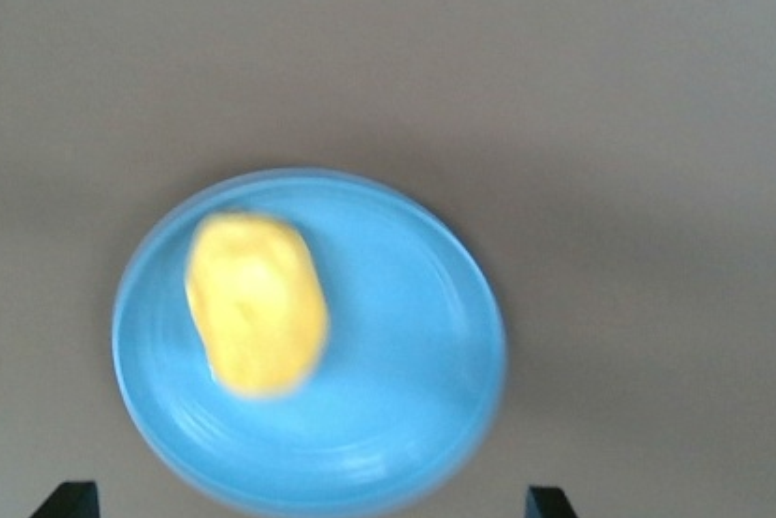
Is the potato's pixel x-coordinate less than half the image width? Yes.
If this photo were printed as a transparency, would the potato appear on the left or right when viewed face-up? Left.
